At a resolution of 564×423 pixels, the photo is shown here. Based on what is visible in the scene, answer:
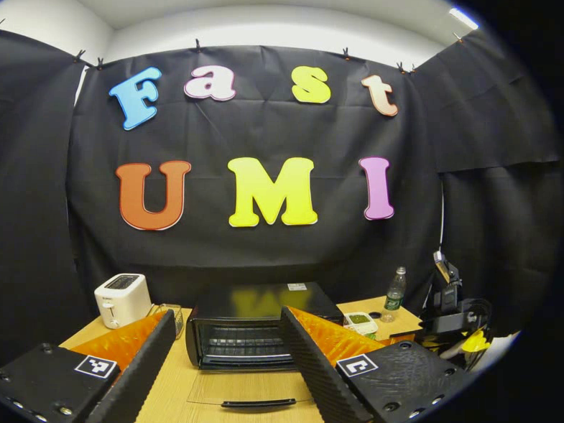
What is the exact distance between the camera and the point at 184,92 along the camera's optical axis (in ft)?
2.639

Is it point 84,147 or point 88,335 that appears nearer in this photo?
point 88,335

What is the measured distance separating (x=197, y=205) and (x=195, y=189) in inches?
2.71

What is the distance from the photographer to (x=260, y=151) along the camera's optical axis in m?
0.857

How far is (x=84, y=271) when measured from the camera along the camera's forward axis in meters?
0.676

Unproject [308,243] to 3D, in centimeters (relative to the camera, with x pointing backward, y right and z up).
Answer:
(-86.0, 10.4, -13.4)

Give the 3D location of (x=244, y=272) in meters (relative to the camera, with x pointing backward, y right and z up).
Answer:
(-0.804, -0.130, -0.255)

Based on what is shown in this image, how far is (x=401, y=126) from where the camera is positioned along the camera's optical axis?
950 mm

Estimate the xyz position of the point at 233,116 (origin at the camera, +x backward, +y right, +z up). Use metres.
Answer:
(-0.840, -0.177, 0.438)

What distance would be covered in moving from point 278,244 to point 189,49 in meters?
1.143

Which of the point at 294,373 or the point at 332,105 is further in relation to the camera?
the point at 332,105

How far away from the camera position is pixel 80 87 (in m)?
0.620

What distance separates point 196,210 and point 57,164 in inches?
25.46

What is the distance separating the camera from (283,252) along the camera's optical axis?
84.0 cm

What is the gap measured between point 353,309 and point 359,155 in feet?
2.267

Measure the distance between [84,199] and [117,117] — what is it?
1.470 feet

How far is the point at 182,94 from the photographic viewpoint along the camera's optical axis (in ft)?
2.628

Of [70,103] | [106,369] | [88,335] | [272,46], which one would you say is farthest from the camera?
[272,46]

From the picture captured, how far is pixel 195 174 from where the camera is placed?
2.626 feet

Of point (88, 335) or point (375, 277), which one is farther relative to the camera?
point (375, 277)

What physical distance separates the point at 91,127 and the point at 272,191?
33.40 inches

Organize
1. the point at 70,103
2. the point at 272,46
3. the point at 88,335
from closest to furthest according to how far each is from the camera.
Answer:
the point at 88,335
the point at 70,103
the point at 272,46

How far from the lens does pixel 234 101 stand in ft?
2.756
